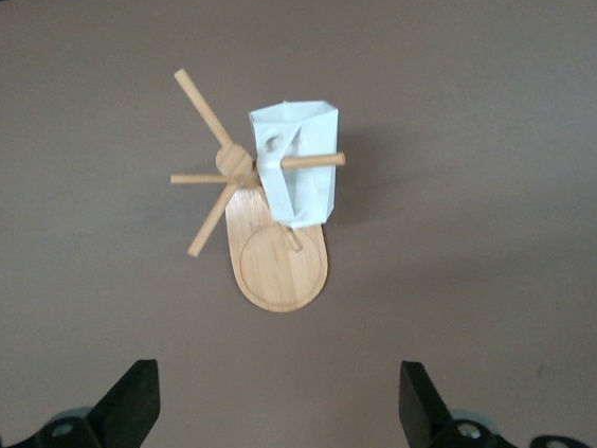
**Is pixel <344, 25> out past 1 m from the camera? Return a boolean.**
False

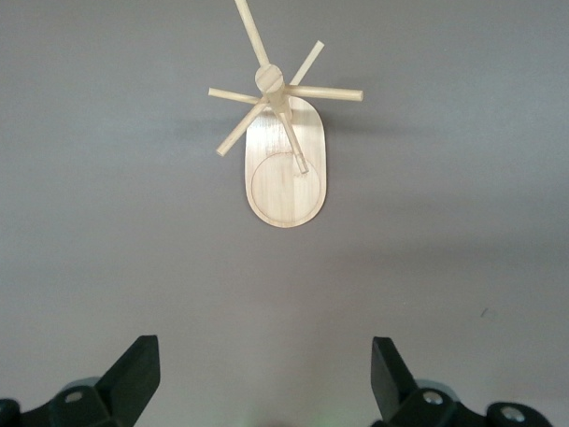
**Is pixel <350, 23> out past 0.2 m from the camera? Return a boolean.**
True

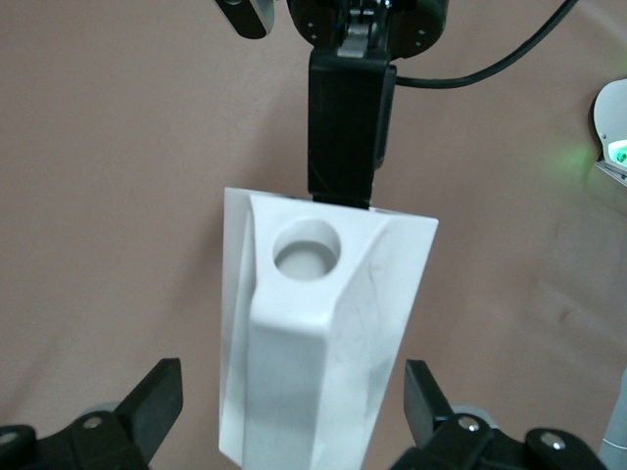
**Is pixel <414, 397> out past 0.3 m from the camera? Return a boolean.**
False

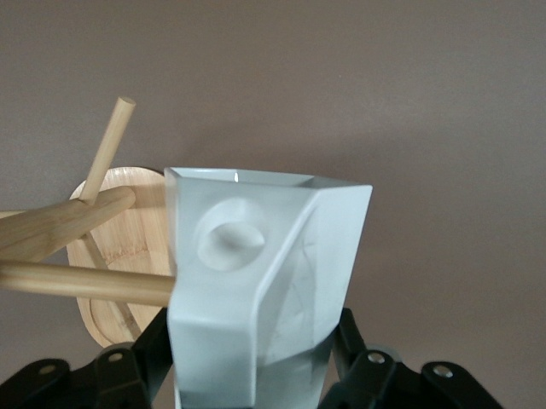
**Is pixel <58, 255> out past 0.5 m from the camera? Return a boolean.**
False

